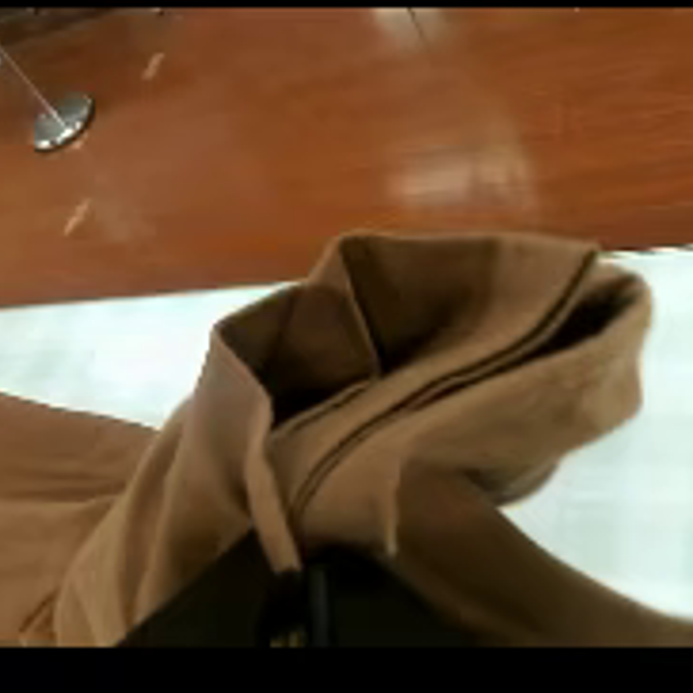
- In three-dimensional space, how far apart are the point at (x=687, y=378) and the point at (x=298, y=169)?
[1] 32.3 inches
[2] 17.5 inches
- 2
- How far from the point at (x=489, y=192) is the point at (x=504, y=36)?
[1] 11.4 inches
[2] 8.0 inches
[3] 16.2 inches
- 2
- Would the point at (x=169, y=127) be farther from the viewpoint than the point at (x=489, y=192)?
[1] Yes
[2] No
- 1
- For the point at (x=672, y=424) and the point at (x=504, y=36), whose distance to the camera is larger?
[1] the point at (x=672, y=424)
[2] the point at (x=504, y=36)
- 2
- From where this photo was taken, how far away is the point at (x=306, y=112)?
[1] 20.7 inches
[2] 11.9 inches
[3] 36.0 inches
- 3
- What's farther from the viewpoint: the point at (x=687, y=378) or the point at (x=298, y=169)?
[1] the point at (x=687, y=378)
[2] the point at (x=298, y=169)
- 2
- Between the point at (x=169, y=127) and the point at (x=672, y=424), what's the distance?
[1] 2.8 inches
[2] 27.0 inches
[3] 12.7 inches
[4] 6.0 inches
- 2
